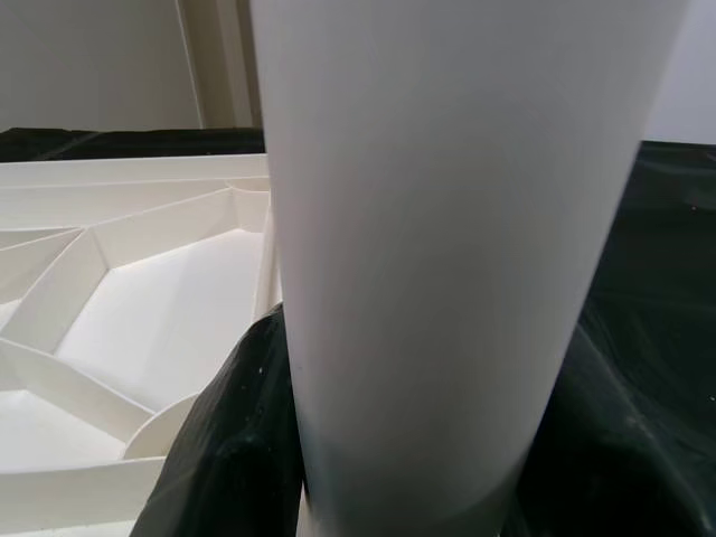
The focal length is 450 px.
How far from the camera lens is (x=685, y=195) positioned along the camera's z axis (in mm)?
397

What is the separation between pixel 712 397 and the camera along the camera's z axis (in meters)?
0.195

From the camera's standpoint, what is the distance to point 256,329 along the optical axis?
0.234 ft

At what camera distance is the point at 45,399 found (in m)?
0.177

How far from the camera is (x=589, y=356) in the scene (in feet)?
0.199

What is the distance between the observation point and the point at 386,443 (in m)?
0.055

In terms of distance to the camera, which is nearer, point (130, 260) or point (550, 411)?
point (550, 411)

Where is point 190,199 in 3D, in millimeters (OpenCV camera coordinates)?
(-102, -38, 277)

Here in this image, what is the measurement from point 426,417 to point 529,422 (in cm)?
1.4

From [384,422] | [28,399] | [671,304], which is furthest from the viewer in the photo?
[671,304]

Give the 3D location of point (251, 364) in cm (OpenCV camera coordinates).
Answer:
(-1.5, 1.4, 6.5)

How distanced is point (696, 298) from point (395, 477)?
277 millimetres

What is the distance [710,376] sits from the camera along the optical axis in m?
0.206

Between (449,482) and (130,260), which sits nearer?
(449,482)

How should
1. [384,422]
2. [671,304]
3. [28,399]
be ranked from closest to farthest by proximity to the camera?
1. [384,422]
2. [28,399]
3. [671,304]

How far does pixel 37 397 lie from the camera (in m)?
0.178

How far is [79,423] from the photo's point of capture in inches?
6.53

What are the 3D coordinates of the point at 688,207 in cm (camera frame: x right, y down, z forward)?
(27.8, -4.6, 37.7)

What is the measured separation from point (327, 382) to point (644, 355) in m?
0.220

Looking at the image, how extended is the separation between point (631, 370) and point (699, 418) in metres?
0.030

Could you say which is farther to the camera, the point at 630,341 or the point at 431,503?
the point at 630,341
